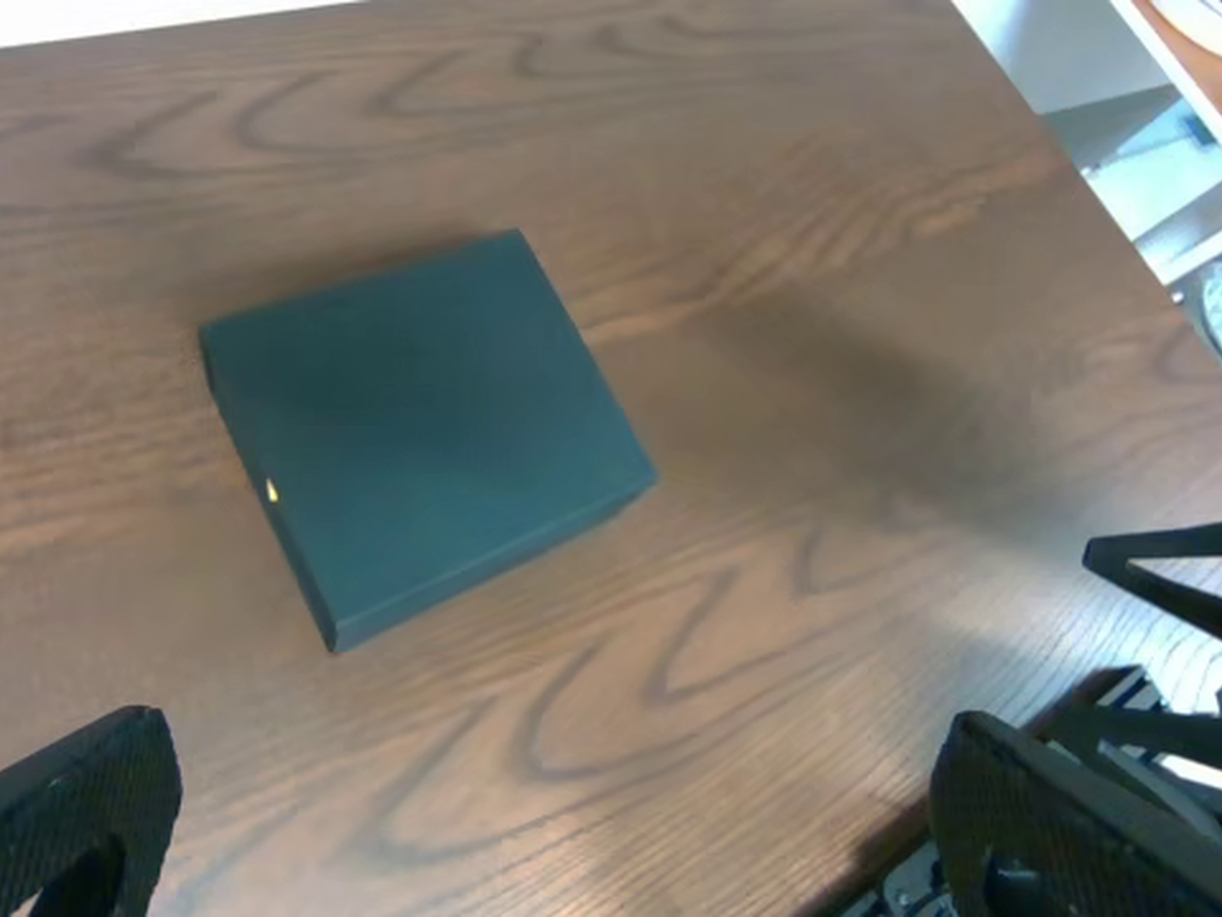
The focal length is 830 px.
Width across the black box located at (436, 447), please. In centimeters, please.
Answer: 20.4 centimeters.
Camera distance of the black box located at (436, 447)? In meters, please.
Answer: 0.451 meters.
